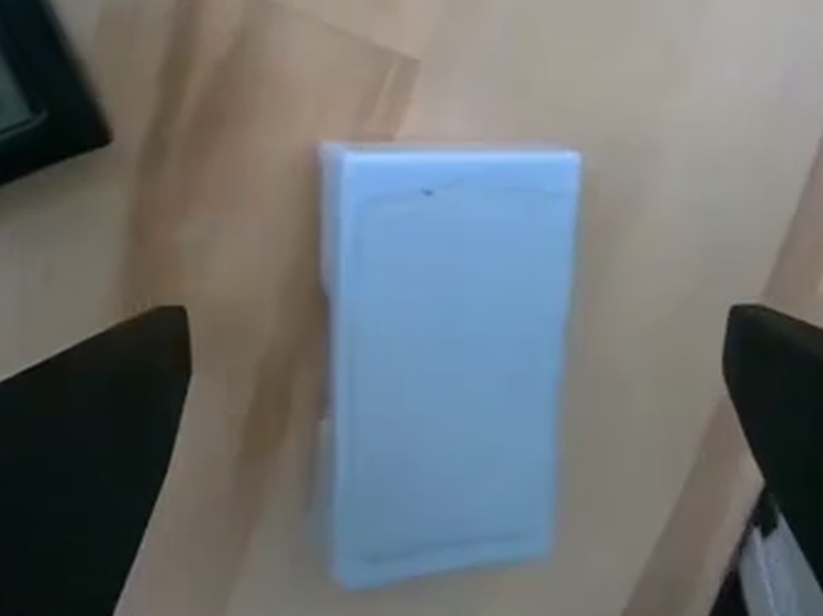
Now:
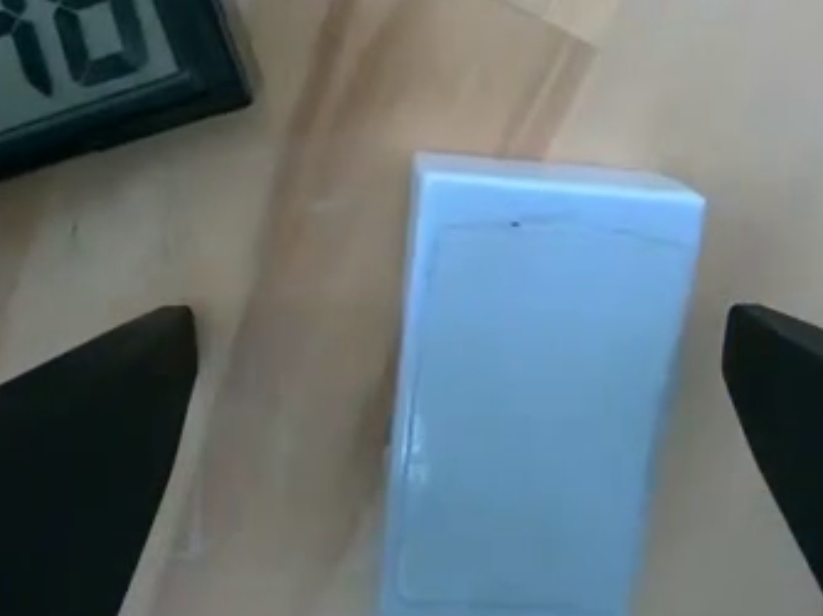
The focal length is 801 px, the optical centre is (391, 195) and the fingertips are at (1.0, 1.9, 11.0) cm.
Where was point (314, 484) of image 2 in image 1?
[208, 494]
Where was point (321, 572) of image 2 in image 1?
[232, 567]
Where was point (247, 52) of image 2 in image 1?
[98, 92]
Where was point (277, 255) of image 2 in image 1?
[142, 286]
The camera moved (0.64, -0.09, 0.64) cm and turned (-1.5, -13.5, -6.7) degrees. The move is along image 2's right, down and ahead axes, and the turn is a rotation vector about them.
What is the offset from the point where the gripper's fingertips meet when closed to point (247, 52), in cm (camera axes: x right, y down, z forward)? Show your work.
Match in image 1: (98, 92)
Lens distortion: small
Without the rotation = (98, 92) rotated by (1.5, 13.5, 6.7) degrees = (312, 55)
Disparity in x = 312 - 247 = 65 px
Pixels from centre = 312 - 391 = -79 px
Depth = (focal length * move right - pixels from centre * move ahead) / disparity = (801 * 0.64 - (-79) * 0.64) / 65 = (512.64 - (-50.56)) / 65 = 563.2 / 65 = 8.7 cm
Right of the camera = (x - centre x) * depth / focal length = (247 - 391) * 8.7 / 801 = -1.6 cm
Down from the camera = (y - centre y) * depth / focal length = (52 - 195) * 8.7 / 801 = -1.6 cm
From the fingertips = (right, down, depth) - fingertips = (-1.6, -1.6, 8.7) - (1.0, 1.9, 11.0) = (-2.6, -3.5, -2.3) cm
Would the fingertips close on that exact spot? no
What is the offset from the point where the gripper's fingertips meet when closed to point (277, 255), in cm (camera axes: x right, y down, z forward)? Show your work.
Match in image 1: (142, 286)
Lens distortion: small
Without the rotation = (142, 286) rotated by (1.5, 13.5, 6.7) degrees = (331, 244)
Disparity in x = 331 - 277 = 54 px
Pixels from centre = 331 - 391 = -60 px
Depth = (focal length * move right - pixels from centre * move ahead) / disparity = (801 * 0.64 - (-60) * 0.64) / 54 = (512.64 - (-38.4)) / 54 = 551.04 / 54 = 10.2 cm
Right of the camera = (x - centre x) * depth / focal length = (277 - 391) * 10.2 / 801 = -1.5 cm
Down from the camera = (y - centre y) * depth / focal length = (255 - 195) * 10.2 / 801 = 0.8 cm
From the fingertips = (right, down, depth) - fingertips = (-1.5, 0.8, 10.2) - (1.0, 1.9, 11.0) = (-2.5, -1.1, -0.8) cm
Would the fingertips close on that exact spot? maybe
